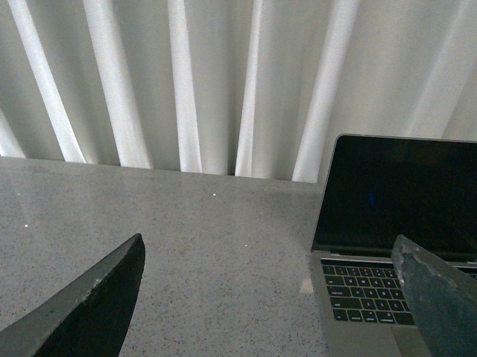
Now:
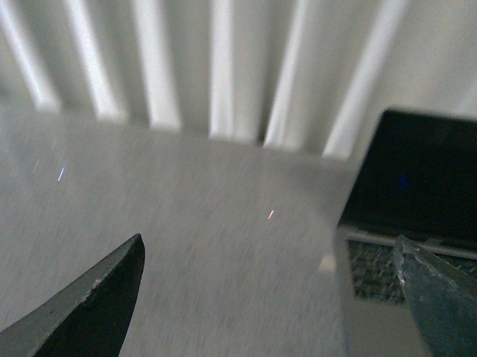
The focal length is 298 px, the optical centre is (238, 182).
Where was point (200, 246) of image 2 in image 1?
[177, 286]
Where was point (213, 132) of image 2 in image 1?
[183, 170]
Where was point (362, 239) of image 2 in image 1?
[336, 260]
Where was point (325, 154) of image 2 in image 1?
[293, 180]
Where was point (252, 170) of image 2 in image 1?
[224, 203]
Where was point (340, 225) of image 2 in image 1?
[313, 249]
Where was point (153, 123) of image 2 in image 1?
[122, 164]
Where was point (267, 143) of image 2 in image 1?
[237, 175]
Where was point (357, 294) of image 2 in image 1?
[337, 317]
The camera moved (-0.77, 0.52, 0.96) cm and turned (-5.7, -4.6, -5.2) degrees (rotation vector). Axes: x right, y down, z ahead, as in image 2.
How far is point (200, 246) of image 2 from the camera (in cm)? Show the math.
Match in image 1: (177, 286)
Lens distortion: small
With the camera's turn undone = (177, 286) rotated by (5.7, 4.6, 5.2) degrees = (195, 248)
Parallax in x = 195 - 200 = -5 px, too small to triangulate
Depth by eye ≈ 42.4 cm
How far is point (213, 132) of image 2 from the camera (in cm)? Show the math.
Match in image 1: (183, 170)
Lens distortion: small
With the camera's turn undone = (183, 170) rotated by (5.7, 4.6, 5.2) degrees = (210, 137)
Parallax in y = 137 - 132 = 5 px, too small to triangulate
Depth by eye ≈ 67.7 cm
